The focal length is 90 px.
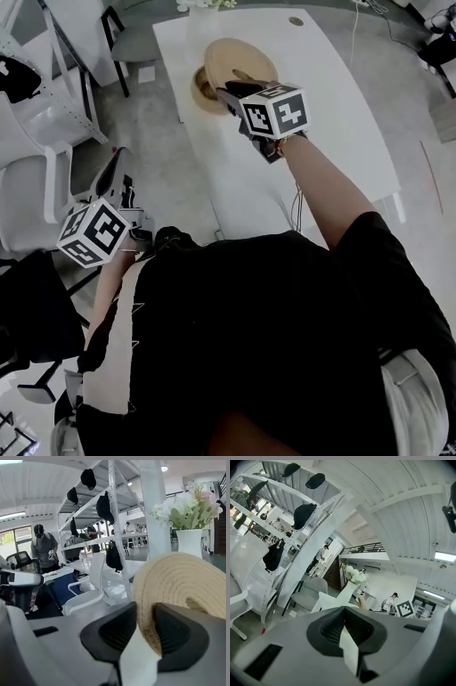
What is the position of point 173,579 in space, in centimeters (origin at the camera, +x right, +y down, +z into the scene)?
(8.3, 1.2, 11.0)

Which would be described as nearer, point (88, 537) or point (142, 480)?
point (142, 480)

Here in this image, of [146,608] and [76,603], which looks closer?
[146,608]

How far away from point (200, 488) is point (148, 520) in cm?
91.2

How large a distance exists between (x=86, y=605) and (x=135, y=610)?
0.707 meters

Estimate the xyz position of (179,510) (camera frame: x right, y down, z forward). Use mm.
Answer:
(132, -134, 132)

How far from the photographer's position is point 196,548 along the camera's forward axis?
169 mm

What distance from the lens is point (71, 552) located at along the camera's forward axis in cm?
259.2

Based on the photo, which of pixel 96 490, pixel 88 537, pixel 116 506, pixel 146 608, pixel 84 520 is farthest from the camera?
pixel 88 537

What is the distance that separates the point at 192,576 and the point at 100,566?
747 mm

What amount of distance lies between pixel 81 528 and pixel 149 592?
8.265 ft

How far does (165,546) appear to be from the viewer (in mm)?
854

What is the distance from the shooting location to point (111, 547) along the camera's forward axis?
0.755 meters

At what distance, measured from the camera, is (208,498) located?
0.083m

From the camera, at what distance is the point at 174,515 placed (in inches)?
5.74

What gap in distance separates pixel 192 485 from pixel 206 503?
5.3 centimetres

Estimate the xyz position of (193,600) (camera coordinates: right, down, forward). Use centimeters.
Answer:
(12.0, 5.0, 10.5)

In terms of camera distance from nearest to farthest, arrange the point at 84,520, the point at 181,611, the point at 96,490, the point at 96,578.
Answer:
the point at 181,611
the point at 96,578
the point at 96,490
the point at 84,520

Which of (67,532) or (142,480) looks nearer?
(142,480)

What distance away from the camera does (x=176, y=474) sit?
2.571 metres

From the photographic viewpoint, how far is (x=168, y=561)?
0.113 metres

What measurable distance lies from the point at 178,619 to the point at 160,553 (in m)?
1.007

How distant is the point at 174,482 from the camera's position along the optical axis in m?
2.920
